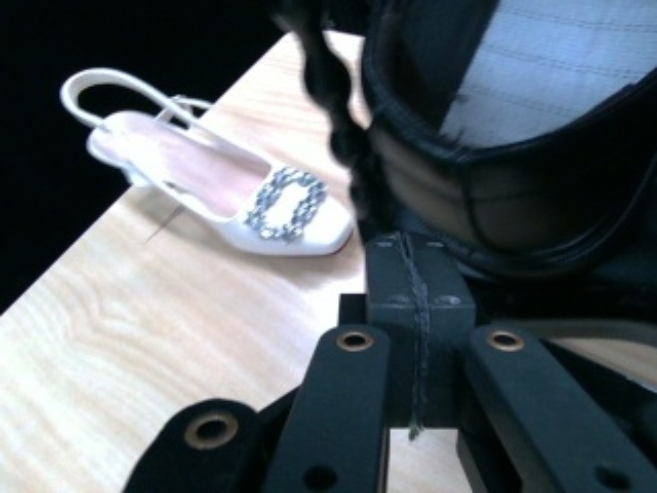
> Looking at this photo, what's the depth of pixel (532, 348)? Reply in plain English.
The distance from the camera to pixel (532, 348) is 6.9 centimeters.
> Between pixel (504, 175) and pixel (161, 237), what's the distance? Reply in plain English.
Taking depth into account, pixel (504, 175) and pixel (161, 237) are 34.8 centimeters apart.
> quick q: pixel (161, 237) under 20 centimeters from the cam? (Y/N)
N
